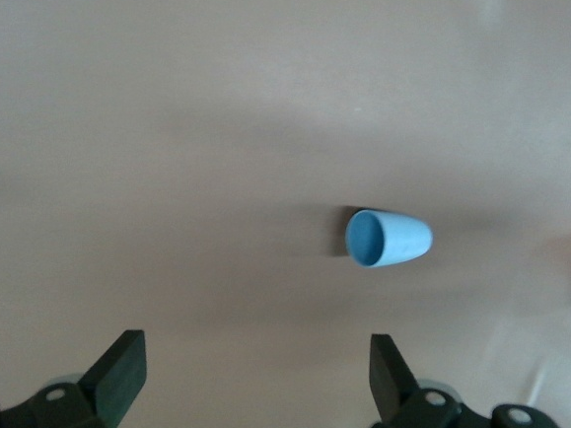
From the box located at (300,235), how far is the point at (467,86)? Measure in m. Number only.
Not in this picture

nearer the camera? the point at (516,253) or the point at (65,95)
point at (65,95)

